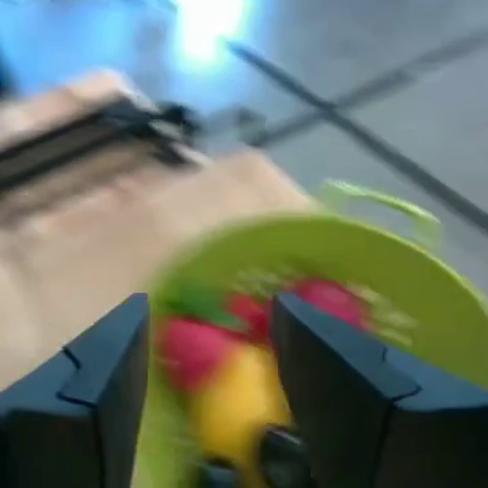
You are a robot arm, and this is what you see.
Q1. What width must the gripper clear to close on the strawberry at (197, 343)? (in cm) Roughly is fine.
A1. 3 cm.

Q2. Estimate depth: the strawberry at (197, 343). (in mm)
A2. 185 mm.

